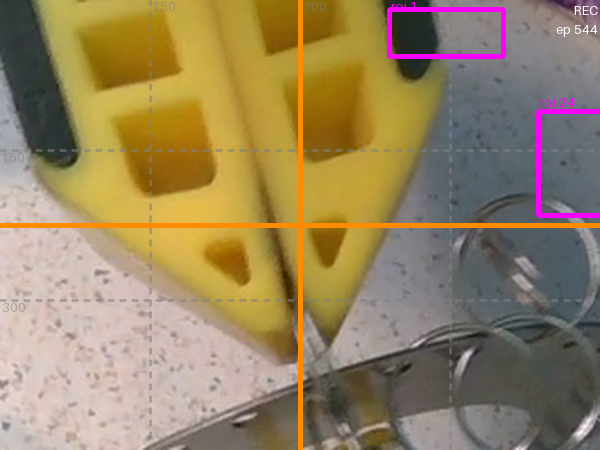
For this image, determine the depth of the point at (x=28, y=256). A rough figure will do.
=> It's 359 mm away.
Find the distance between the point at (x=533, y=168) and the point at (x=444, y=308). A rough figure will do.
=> Just about 86 mm.
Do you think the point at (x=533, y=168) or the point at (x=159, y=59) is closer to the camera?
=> It looks like the point at (x=159, y=59) is nearer.
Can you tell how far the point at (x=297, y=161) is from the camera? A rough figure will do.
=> Its depth is about 106 mm.
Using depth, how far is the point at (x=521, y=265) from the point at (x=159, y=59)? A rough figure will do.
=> About 282 mm, straight-line.
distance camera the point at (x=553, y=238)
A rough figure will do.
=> Around 380 mm.
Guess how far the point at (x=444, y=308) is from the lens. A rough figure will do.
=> It's roughly 358 mm from the lens.
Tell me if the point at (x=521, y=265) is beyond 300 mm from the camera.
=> Yes
